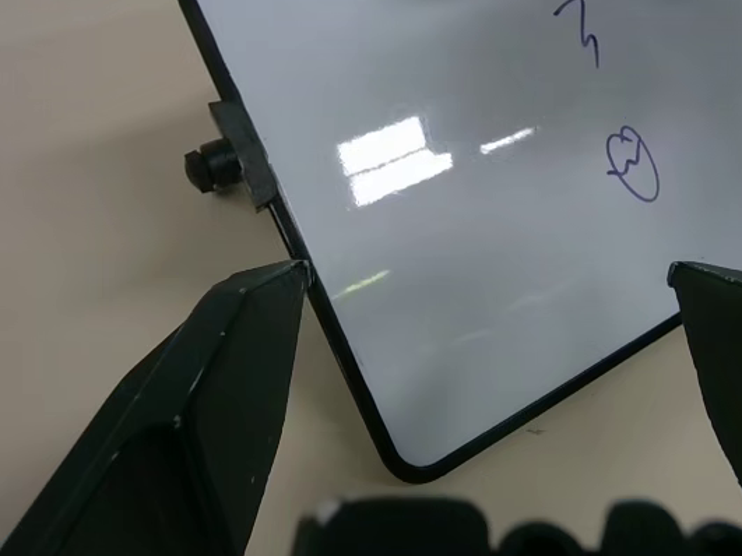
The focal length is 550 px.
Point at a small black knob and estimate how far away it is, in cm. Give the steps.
Location: (213, 166)
Edge pixels: (187, 177), (236, 157)
Apparent size = √((236 − 187)² + (177 − 157)²) = 53 px
Real size ≈ 1.5 cm
Distance = focal length × real size / apparent size = 550 × 1.5 / 53 = 15.6 cm
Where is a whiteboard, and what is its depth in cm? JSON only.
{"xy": [520, 104], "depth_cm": 19.2}
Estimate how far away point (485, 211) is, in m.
0.182
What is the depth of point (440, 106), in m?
0.182
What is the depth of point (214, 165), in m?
0.152
